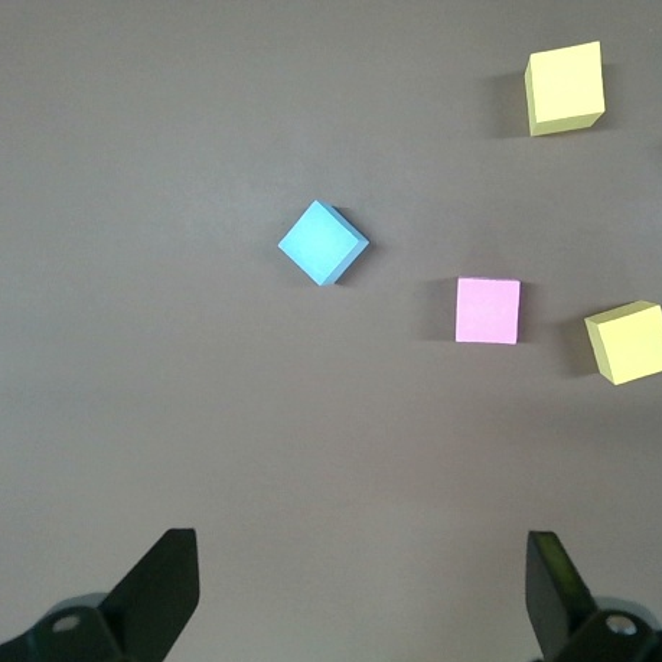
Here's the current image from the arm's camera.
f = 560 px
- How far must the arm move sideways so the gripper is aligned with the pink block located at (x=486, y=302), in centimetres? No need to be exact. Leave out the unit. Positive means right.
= 10
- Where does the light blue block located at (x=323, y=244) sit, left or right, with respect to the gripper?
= left
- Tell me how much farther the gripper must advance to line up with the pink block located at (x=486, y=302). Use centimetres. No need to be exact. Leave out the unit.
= 39
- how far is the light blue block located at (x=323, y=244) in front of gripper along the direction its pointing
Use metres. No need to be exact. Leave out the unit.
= 0.40
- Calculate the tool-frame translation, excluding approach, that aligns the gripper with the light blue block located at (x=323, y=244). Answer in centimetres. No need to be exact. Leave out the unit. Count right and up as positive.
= (-6, 13)
